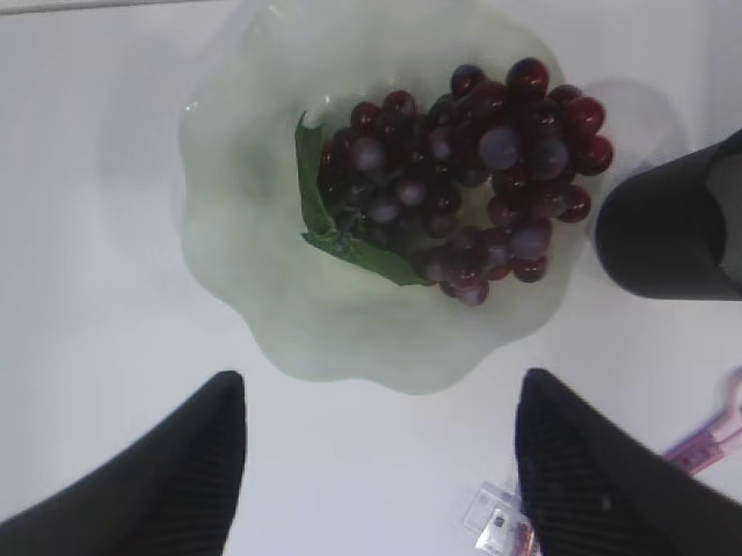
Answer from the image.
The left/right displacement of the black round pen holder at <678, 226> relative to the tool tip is 0.14 meters to the right.
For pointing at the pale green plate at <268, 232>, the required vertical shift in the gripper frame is down.
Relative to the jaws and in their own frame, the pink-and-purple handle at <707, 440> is 0.20 meters to the right, 0.16 meters down and 0.19 meters forward.
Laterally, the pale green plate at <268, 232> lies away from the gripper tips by 0.06 meters to the left.
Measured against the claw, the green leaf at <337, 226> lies left.
